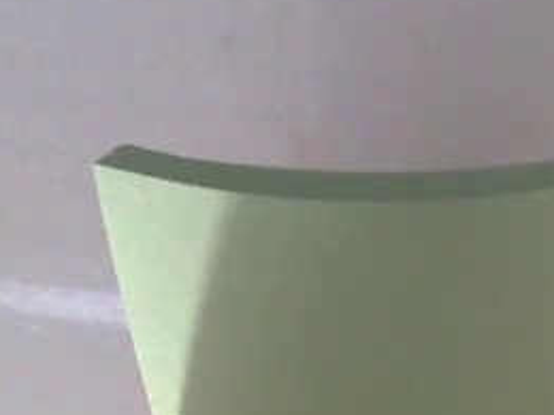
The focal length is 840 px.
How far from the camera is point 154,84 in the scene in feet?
0.362

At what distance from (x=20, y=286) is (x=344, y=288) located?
0.074 m

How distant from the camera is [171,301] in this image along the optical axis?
73mm

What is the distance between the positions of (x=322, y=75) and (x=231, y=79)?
12mm

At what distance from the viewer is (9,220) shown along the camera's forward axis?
0.121 meters

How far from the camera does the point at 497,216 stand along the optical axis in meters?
0.060

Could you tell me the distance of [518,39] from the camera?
0.098 m

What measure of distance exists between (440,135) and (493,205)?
0.146 ft

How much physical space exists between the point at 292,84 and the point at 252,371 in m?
0.047

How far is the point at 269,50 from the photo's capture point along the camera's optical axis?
4.16 inches

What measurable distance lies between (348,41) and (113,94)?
31 millimetres

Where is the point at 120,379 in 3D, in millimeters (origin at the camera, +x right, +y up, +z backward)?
(-23, -25, -124)

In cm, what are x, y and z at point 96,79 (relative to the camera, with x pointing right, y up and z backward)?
(-2.2, 1.6, -11.2)

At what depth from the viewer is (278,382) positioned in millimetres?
68

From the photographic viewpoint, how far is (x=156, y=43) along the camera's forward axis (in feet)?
0.358

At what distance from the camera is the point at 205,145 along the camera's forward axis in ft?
0.364

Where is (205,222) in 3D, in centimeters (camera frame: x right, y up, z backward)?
(-0.5, -0.1, -6.7)
